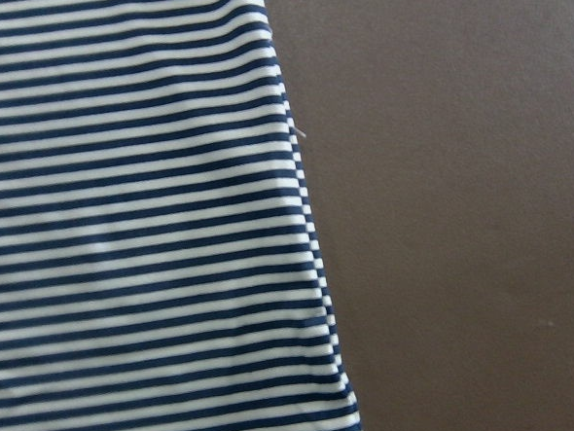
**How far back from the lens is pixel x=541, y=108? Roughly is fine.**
17 centimetres

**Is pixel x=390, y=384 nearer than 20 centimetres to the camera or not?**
yes

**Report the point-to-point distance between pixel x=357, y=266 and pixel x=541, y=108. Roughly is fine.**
9 centimetres

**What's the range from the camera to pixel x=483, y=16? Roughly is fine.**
17 centimetres

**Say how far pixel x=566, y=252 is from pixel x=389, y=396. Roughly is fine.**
8 centimetres

